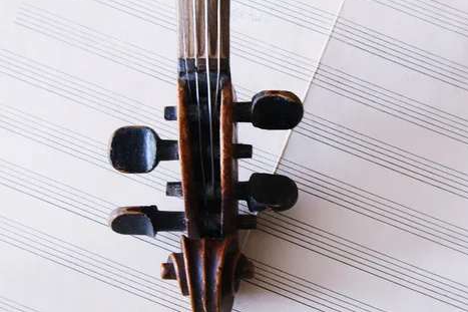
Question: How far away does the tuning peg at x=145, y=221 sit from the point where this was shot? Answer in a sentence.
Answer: The camera's distance to the tuning peg at x=145, y=221 comes out to 42.9 centimeters.

